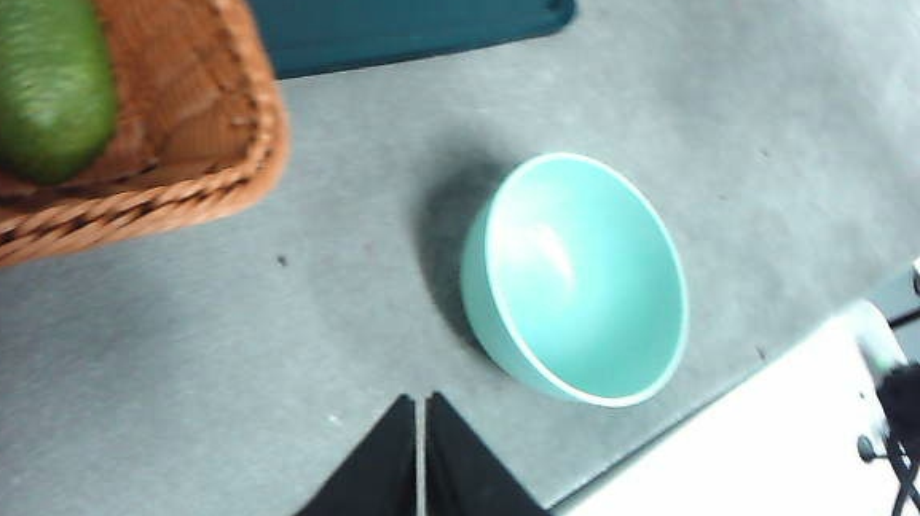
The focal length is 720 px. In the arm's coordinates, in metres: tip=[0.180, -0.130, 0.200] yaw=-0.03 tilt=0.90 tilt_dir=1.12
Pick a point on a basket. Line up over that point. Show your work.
Basket: at (198, 148)
Where the gripper would land: (196, 507)
Gap right in the image ~ -0.025 m
Gap up in the image ~ 0.125 m
Image right, in the arm's axes = (cos(yaw), sin(yaw)) = (cos(-0.03), sin(-0.03)) = (1.000, -0.030)
Image up, in the arm's axes = (-sin(yaw), cos(yaw)) = (0.030, 1.000)
Move = gap right * image right + gap up * image up = -0.025 * (1.000, -0.030) + 0.125 * (0.030, 1.000) = (-0.021, 0.126) m
New position = tip + move = (0.180, -0.130) + (-0.021, 0.126) = (0.159, -0.004) m
Length of the move = sqrt((-0.021)**2 + 0.126**2) = 0.128 m
Lined up already (within 0.02 m)? 0.128 >= 0.02, so no
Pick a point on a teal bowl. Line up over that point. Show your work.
Teal bowl: at (571, 279)
Where the gripper would land: (196, 507)
Gap right in the image ~ 0.190 m
Gap up in the image ~ 0.128 m
Image right, in the arm's axes = (cos(yaw), sin(yaw)) = (cos(-0.03), sin(-0.03)) = (1.000, -0.030)
Image up, in the arm's axes = (-sin(yaw), cos(yaw)) = (0.030, 1.000)
Move = gap right * image right + gap up * image up = 0.190 * (1.000, -0.030) + 0.128 * (0.030, 1.000) = (0.194, 0.122) m
New position = tip + move = (0.180, -0.130) + (0.194, 0.122) = (0.374, -0.008) m
Length of the move = sqrt(0.194**2 + 0.122**2) = 0.229 m
Lined up already (within 0.02 m)? 0.229 >= 0.02, so no
